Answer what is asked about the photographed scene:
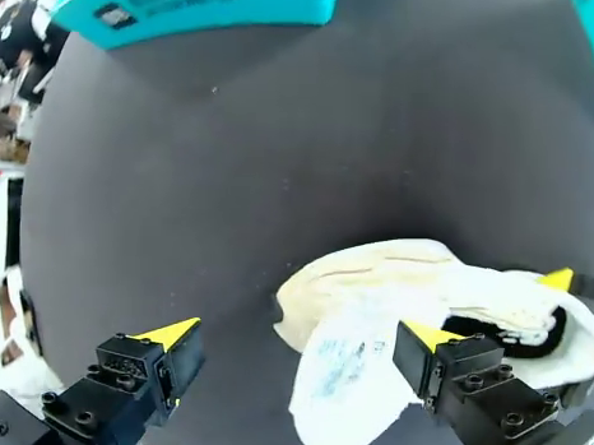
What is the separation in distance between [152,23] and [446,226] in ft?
1.32

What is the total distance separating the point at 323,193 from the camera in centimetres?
23.1

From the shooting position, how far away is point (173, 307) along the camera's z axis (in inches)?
10.42

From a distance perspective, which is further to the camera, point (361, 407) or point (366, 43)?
point (366, 43)

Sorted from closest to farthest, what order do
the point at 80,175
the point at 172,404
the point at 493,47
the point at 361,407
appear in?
the point at 172,404 → the point at 361,407 → the point at 493,47 → the point at 80,175

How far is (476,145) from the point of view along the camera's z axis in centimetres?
20.3

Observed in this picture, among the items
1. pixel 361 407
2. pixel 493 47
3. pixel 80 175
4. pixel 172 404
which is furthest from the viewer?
pixel 80 175

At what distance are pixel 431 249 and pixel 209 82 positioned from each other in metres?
0.27

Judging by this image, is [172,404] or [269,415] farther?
[269,415]

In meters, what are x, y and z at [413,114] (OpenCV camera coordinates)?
(0.105, -0.098, 0.213)

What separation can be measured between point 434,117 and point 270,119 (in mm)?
152

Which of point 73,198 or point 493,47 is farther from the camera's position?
point 73,198

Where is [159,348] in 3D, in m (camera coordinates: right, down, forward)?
(-0.045, 0.041, 0.073)

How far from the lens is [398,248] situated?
0.628ft

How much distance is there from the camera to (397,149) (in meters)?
0.22

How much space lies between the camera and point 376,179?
0.22 metres

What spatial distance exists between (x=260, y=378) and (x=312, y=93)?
288mm

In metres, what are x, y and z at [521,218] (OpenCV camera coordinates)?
(0.219, -0.004, 0.195)

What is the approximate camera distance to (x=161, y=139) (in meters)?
0.26

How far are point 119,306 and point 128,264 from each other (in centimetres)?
6.5

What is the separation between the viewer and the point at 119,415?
0.04 meters

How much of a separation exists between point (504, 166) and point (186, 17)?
373 millimetres

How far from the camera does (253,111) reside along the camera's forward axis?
0.791 ft
